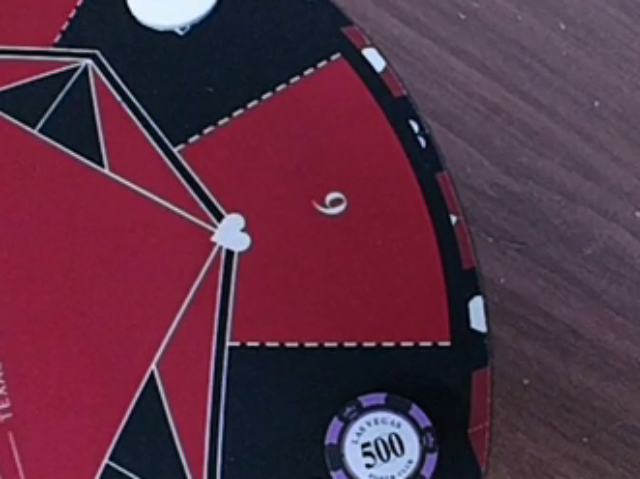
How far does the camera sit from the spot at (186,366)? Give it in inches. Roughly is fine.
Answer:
10 inches or so.
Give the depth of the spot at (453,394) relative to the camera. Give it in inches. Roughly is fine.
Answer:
It's 10 inches away.
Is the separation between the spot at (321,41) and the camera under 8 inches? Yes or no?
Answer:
No.
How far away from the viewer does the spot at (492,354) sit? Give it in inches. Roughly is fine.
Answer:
The spot at (492,354) sits about 10 inches away.
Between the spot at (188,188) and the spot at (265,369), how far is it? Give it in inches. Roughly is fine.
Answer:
I get 3 inches.
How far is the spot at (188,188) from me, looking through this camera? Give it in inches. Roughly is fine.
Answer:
Estimated at 11 inches.
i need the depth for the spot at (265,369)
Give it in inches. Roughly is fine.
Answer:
I'd say 10 inches.
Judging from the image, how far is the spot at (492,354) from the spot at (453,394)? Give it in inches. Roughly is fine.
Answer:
Roughly 1 inch.
